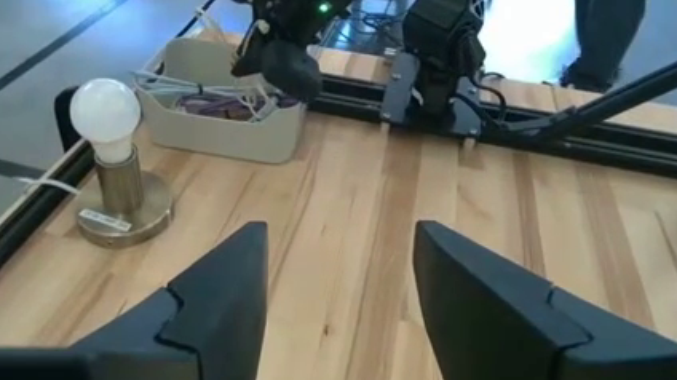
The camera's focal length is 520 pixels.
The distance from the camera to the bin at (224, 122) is 22.2 inches.
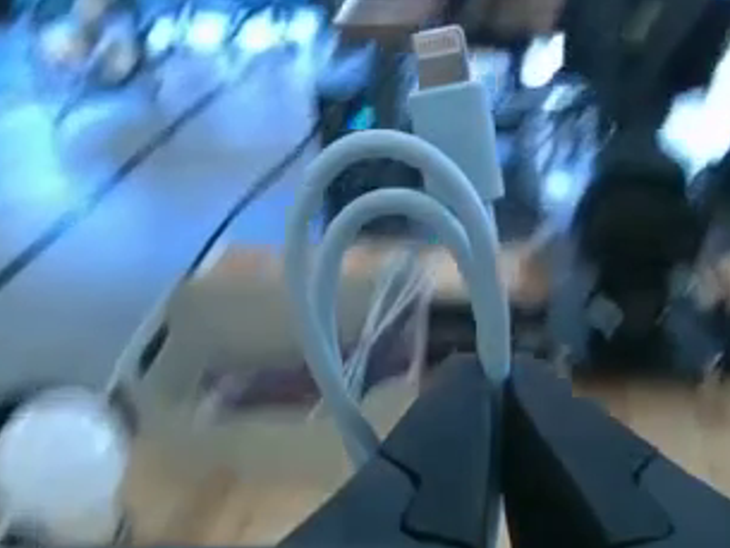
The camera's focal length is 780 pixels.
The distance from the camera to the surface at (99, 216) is 118.0 inches.
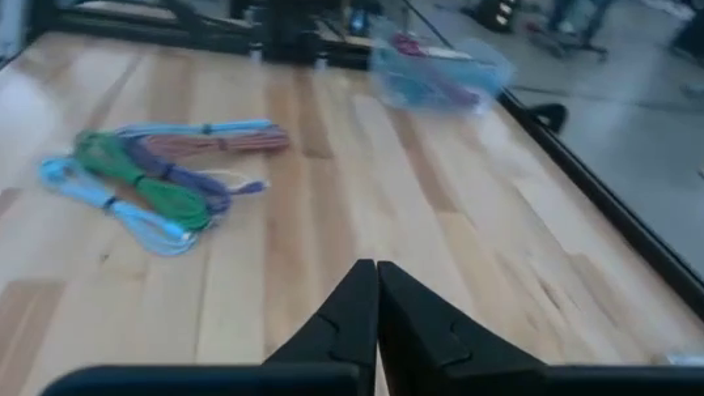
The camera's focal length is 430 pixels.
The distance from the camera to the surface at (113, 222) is 13.6 inches.
